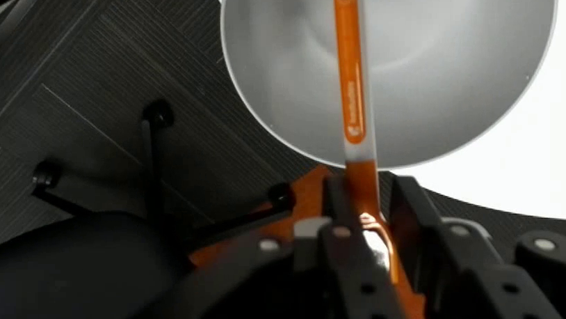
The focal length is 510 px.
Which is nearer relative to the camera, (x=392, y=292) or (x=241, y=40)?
(x=392, y=292)

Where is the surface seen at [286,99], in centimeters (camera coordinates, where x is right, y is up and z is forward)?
(0.2, 3.7, 31.2)

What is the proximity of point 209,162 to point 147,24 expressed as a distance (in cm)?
37.6

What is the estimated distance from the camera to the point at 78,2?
3.618ft

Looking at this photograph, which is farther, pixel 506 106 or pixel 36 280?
pixel 36 280

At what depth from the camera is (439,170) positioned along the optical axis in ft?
1.290

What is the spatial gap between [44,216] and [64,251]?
62.8 cm

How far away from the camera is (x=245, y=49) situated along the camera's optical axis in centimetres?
28.5

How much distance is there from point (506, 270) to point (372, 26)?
0.247 metres

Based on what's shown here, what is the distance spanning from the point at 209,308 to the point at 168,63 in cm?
112.6

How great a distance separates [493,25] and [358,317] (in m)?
0.249

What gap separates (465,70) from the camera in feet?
0.992

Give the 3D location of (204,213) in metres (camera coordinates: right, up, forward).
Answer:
(-0.216, -0.148, 1.402)

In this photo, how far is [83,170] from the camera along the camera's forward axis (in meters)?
1.357

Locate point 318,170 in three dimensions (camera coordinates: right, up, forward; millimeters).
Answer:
(88, -29, 1295)

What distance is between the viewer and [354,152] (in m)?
0.162

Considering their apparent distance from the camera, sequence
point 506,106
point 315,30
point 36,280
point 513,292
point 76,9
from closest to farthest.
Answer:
point 513,292
point 506,106
point 315,30
point 36,280
point 76,9

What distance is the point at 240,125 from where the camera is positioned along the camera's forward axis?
4.080 ft

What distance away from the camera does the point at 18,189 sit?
141.0 centimetres

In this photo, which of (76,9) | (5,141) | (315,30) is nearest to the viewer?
(315,30)

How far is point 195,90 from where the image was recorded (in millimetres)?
1200

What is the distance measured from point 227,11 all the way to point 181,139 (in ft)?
3.415
